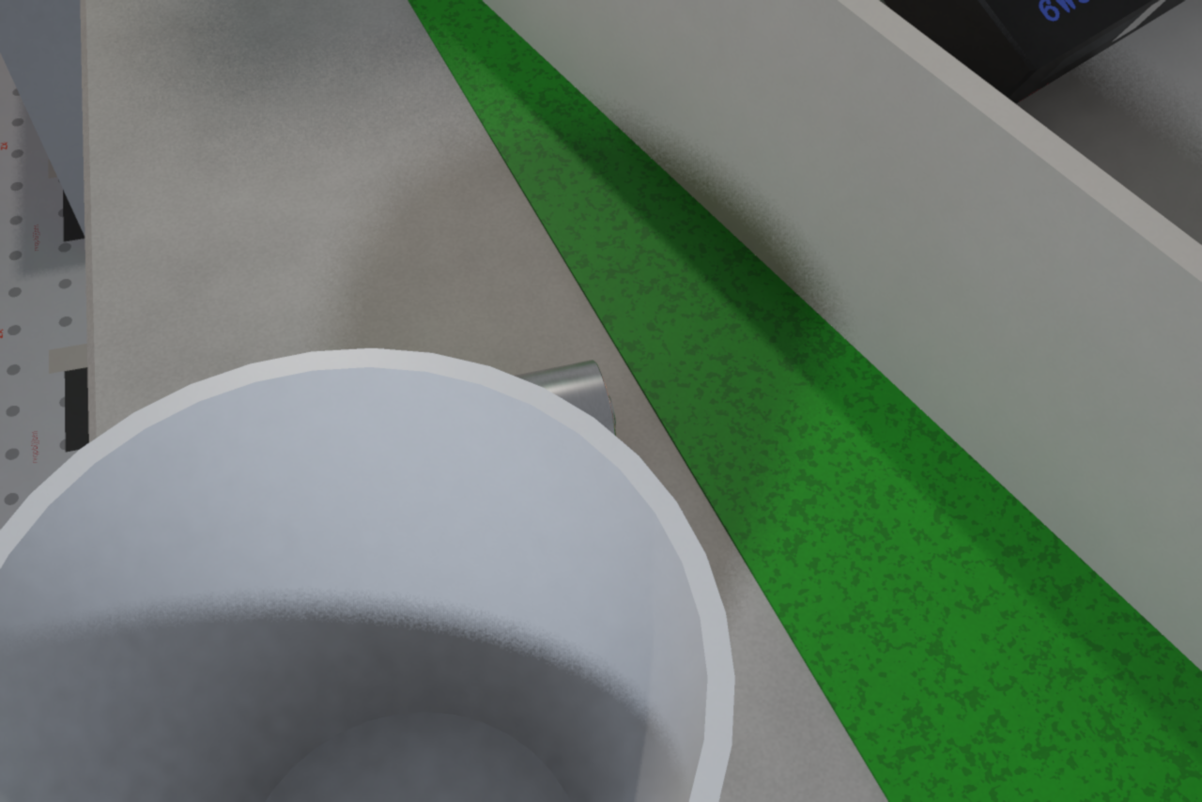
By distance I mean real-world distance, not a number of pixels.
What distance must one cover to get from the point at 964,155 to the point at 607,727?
0.355 ft

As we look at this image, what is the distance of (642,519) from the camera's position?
0.167 m

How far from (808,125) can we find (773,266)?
0.143ft

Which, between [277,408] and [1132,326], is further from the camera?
[1132,326]

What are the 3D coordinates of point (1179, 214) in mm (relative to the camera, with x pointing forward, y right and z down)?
(301, 126, -41)

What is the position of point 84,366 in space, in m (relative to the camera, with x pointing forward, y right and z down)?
(1.439, -0.539, -0.036)

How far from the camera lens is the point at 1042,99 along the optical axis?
1.054 ft

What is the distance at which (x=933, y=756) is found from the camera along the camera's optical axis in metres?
0.235

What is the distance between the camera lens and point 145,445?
17.2 cm

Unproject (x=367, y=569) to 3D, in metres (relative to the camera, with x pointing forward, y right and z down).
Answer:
(0.206, -0.035, 0.025)

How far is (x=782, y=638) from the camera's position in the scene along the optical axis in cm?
24.8

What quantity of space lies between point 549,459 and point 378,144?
0.162 meters

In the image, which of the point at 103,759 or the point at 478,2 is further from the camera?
the point at 478,2

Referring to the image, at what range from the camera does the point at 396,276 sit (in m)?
0.295

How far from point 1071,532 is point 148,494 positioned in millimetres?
165

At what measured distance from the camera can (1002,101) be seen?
0.218 meters

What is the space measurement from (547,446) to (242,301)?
0.137m

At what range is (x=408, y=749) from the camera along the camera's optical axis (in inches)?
9.14

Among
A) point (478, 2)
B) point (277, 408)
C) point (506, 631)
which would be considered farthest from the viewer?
point (478, 2)

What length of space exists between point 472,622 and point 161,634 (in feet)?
0.155

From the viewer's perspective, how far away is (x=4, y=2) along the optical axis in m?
1.237

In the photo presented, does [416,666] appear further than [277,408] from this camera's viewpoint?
Yes

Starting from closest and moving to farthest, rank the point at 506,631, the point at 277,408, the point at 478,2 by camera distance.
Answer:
the point at 277,408, the point at 506,631, the point at 478,2
